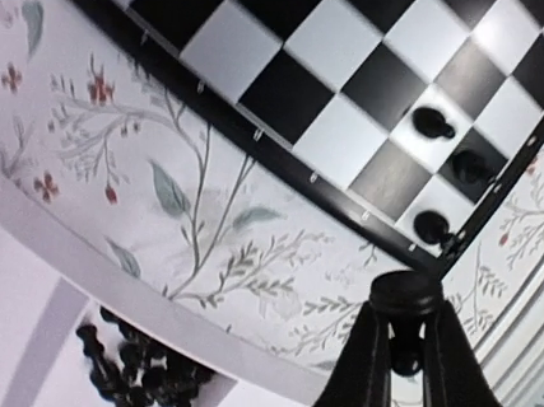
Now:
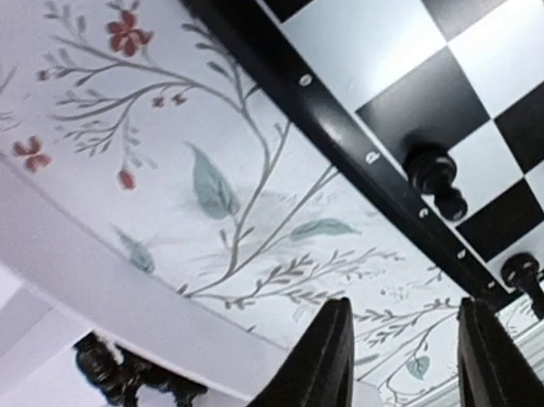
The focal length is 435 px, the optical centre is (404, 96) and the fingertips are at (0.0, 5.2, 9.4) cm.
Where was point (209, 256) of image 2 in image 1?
[178, 254]
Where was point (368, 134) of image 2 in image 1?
[251, 117]
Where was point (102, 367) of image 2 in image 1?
[109, 375]
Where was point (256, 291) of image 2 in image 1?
[222, 286]
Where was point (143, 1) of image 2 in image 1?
[105, 65]
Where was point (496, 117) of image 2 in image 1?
[341, 89]
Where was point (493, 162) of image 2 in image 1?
[357, 127]
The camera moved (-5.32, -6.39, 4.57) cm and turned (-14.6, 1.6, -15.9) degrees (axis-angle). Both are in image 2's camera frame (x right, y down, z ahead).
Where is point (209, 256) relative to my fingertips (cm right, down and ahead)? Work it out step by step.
Match in image 1: (178, 254)
Lens distortion: large, but it mostly cancels out here
Corrected for the turn = (178, 254) rotated by (14.6, -1.6, 15.9) degrees = (153, 73)
Parallax in y = 73 − 256 = -183 px
Pixels from centre = 73 − 96 = -23 px
Depth = (focal length × move down − pixels from centre × move ahead) ÷ parallax = (435 × (-6.39) − (-23) × 4.57) ÷ (-183) = (-2779.65 − (-105.11)) ÷ (-183) = -2674.54 ÷ (-183) = 14.6 cm
Right of the camera ≈ -7.4 cm
Down from the camera ≈ 6.0 cm
Offset = (right, down, depth) − fingertips = (-7.4, 6.0, 14.6) − (0.0, 5.2, 9.4) = (-7.4, 0.8, 5.2) cm
If I closed now, would that point be between the fingertips? no
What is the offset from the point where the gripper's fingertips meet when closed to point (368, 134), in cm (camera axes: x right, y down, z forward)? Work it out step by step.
Match in image 1: (251, 117)
Lens distortion: small
Corrected for the turn = (251, 117) rotated by (14.6, -1.6, 15.9) degrees = (248, -41)
Parallax in y = -41 − 134 = -175 px
Pixels from centre = -41 − 96 = -137 px
Depth = (focal length × move down − pixels from centre × move ahead) ÷ parallax = (435 × (-6.39) − (-137) × 4.57) ÷ (-175) = (-2779.65 − (-626.09)) ÷ (-175) = -2153.56 ÷ (-175) = 12.3 cm
Right of the camera = (x − centre x) × depth ÷ focal length = (368 − 404) × 12.3 ÷ 435 = -1.0 cm
Down from the camera = (y − centre y) × depth ÷ focal length = (134 − 96) × 12.3 ÷ 435 = 1.1 cm
Offset = (right, down, depth) − fingertips = (-1.0, 1.1, 12.3) − (0.0, 5.2, 9.4) = (-1.0, -4.1, 2.9) cm
If I closed now, would that point be between the fingertips? no
